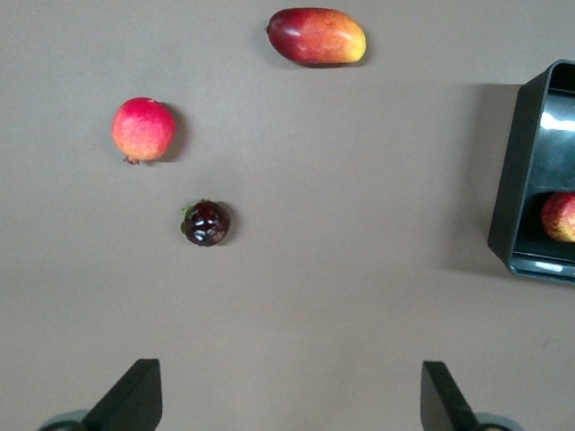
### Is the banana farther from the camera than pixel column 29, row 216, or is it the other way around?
I can't see the banana here.

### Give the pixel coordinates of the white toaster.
I can't answer that: there isn't a white toaster in the photo.

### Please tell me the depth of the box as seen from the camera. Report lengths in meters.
0.511 m

